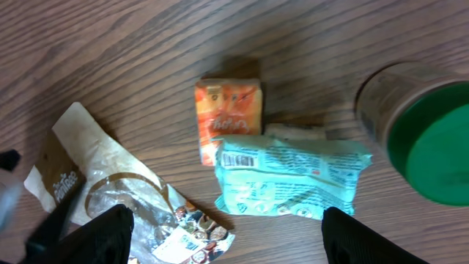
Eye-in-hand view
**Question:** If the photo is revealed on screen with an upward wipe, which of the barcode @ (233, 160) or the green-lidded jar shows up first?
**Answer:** The barcode

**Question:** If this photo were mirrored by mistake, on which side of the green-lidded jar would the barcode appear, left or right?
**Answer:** Right

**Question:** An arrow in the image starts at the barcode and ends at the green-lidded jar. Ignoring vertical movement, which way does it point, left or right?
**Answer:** Right

